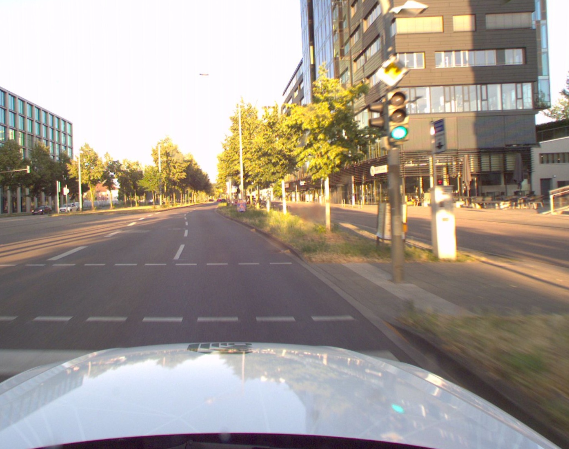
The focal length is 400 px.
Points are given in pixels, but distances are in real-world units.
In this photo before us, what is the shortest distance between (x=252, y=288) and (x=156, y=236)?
958cm

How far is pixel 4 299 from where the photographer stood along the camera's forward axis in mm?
5555

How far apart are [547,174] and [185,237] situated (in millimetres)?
37559

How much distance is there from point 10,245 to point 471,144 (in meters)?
38.2

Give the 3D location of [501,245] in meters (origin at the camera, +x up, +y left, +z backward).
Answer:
(-0.54, -6.06, -12.79)

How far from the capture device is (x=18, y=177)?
173 feet

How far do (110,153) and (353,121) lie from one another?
6295 centimetres

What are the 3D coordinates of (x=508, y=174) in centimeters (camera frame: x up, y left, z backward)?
(467, -1975, -3990)

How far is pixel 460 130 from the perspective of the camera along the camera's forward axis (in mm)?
38868

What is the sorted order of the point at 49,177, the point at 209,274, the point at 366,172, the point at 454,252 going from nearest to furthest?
the point at 209,274
the point at 454,252
the point at 366,172
the point at 49,177

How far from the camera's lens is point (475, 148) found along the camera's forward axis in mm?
38982

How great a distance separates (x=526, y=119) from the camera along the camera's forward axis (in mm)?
39620

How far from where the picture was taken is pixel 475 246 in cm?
1285

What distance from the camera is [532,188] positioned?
40.3 metres

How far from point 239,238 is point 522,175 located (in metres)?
29.7

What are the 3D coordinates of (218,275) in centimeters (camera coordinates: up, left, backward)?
(-96, 133, -763)

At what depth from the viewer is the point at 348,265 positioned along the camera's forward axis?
887cm

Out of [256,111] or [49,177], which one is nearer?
[256,111]

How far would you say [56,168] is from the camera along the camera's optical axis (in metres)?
71.3

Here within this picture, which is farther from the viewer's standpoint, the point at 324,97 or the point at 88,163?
the point at 88,163

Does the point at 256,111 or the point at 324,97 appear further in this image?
the point at 256,111

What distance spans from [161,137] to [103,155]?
49.3 feet

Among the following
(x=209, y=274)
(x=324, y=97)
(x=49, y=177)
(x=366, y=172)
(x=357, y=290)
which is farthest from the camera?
(x=49, y=177)
